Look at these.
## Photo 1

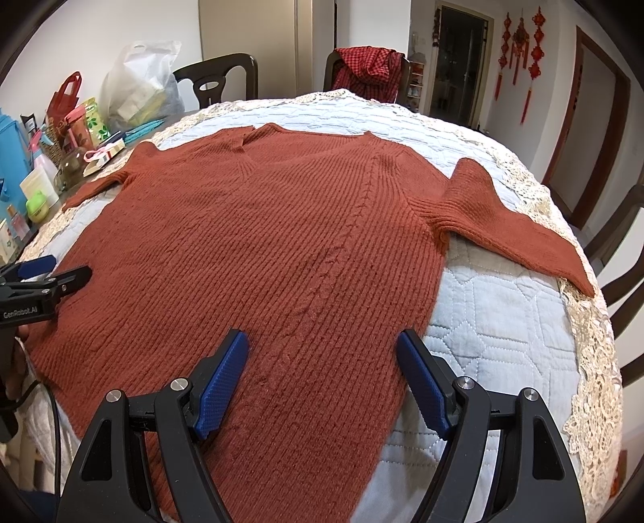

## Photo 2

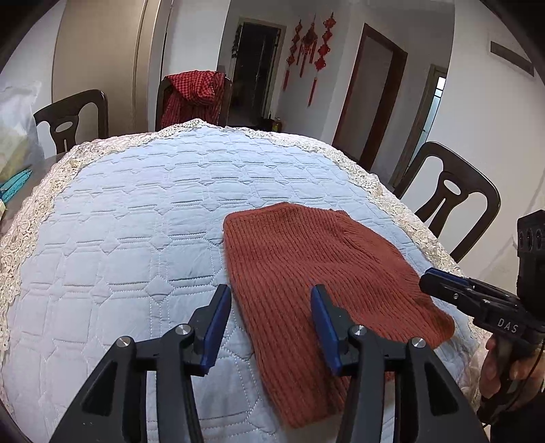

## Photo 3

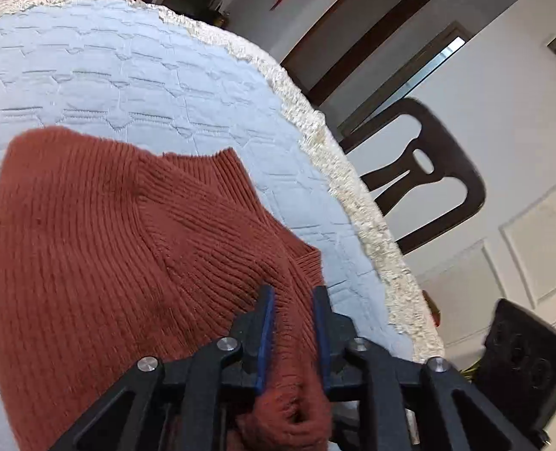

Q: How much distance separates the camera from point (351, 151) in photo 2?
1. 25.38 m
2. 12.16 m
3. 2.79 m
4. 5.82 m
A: 3
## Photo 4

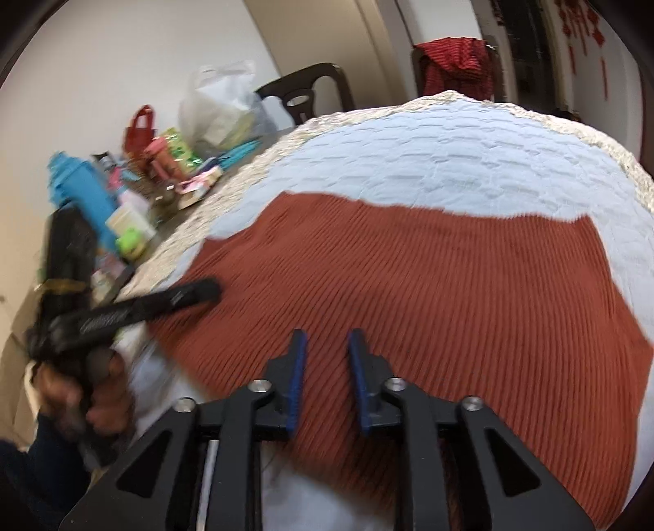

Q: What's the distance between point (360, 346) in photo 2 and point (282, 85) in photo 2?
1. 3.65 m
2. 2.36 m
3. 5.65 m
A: 1
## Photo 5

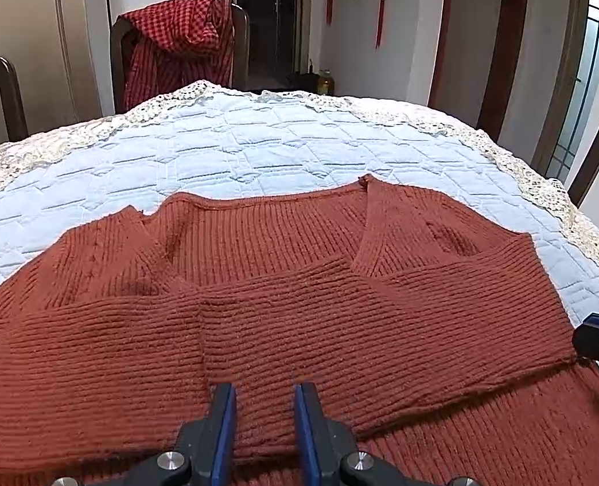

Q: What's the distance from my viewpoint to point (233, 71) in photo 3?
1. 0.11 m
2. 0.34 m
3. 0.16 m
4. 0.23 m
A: 2
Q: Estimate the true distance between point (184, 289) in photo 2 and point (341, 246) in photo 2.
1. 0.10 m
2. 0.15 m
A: 2
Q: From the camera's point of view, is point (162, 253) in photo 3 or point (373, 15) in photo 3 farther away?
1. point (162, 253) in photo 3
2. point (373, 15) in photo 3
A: 2
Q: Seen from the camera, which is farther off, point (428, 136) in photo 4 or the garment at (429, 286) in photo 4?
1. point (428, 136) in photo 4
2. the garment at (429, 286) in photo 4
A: 1
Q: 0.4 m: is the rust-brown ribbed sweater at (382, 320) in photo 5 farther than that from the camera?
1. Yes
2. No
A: 2
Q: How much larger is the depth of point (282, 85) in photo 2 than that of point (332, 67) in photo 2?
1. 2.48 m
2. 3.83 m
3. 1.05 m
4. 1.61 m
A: 3
